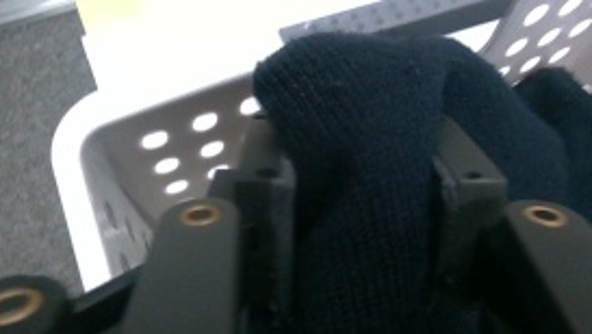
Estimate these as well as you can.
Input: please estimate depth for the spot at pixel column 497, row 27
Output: About 16.1 cm.
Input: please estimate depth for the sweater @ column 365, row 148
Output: About 8.8 cm.
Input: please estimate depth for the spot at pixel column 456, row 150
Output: About 9.1 cm.
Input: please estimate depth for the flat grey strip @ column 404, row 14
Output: About 14.1 cm.
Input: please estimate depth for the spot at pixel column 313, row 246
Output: About 8.5 cm.
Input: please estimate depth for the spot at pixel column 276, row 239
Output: About 8.3 cm.
